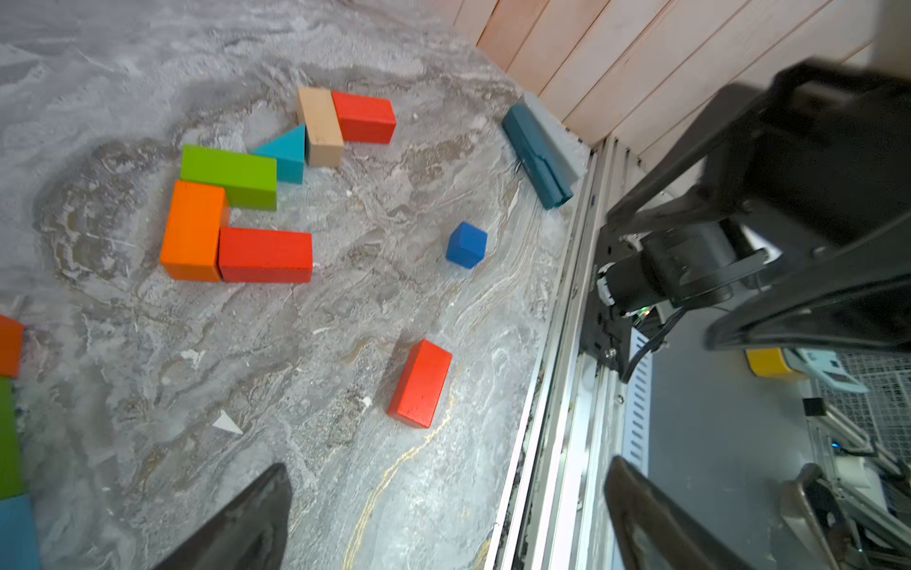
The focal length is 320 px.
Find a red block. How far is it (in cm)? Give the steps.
Location: (261, 256)
Opposite edges: (265, 282), (266, 230)
Apparent span = √((266 − 265)² + (282 − 230)²) = 52 px
Physical span ≈ 3.6 cm
Distance = focal length × physical span ÷ apparent span = 320 × 3.6 ÷ 52 = 22.2 cm
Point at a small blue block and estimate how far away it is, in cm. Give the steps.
Location: (466, 250)
Opposite edges: (458, 264), (476, 228)
Apparent span = √((476 − 458)² + (264 − 228)²) = 40 px
Physical span ≈ 3.9 cm
Distance = focal length × physical span ÷ apparent span = 320 × 3.9 ÷ 40 = 31.2 cm
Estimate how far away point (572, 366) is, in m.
0.358
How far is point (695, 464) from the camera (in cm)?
39.1
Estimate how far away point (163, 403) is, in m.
0.201
